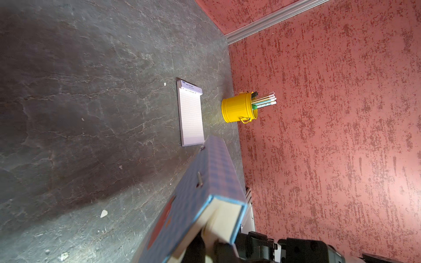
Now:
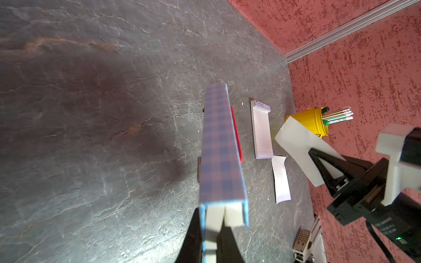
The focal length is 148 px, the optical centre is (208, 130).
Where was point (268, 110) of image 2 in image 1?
[200, 93]
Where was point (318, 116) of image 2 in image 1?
[249, 100]
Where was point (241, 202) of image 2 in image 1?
moved
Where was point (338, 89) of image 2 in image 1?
[268, 75]
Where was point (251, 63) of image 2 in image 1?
[181, 37]
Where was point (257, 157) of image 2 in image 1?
[184, 144]
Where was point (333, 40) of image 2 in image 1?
[267, 26]
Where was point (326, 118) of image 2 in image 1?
[255, 103]
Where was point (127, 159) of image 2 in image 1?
out of view
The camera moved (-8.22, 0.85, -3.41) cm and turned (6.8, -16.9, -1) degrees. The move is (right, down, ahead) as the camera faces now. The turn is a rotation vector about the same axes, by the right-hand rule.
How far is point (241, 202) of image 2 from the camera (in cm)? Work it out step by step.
Same point in image 1: it moved, so can't triangulate
Depth ≈ 4.9 cm
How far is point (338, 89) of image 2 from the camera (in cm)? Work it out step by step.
Same point in image 1: (268, 75)
Lens distortion: small
Corrected for the turn = (268, 75) rotated by (-6.8, 16.9, 1) degrees = (325, 88)
Parallax in x = 325 − 338 = -13 px
Pixels from centre = 325 − 208 = 117 px
Depth = (focal length × move right − pixels from centre × move ahead) ÷ parallax = (148 × (-8.22) − 117 × (-3.41)) ÷ (-13) = (-1216.56 − (-398.97)) ÷ (-13) = -817.59 ÷ (-13) = 62.9 cm
